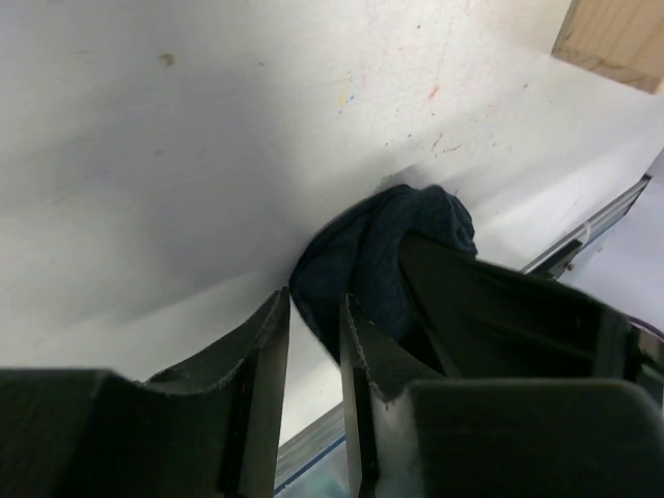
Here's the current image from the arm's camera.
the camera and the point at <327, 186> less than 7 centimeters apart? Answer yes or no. No.
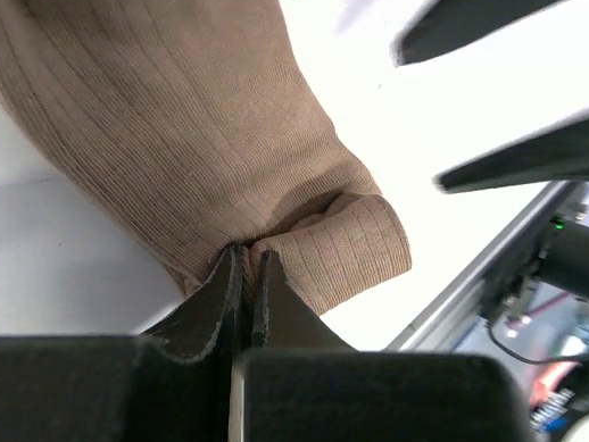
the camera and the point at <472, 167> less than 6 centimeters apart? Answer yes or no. No.
